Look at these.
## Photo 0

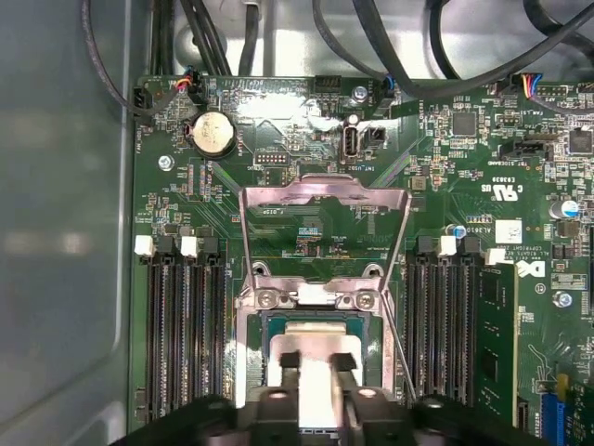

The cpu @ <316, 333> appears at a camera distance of 171mm.
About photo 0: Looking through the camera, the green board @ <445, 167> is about 181mm away.
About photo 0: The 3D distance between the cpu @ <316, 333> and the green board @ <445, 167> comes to 102mm.
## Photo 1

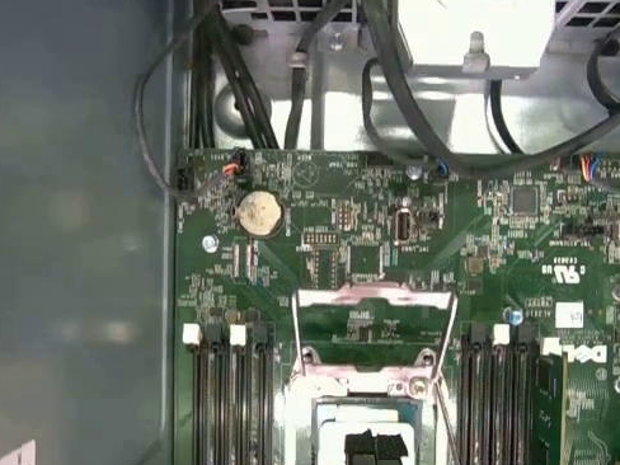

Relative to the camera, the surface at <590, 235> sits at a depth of 227mm.
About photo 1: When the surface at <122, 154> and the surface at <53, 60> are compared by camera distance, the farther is the surface at <122, 154>.
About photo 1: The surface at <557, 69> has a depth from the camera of 249mm.
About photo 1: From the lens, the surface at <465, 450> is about 227mm away.
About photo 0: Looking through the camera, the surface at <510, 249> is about 180mm away.
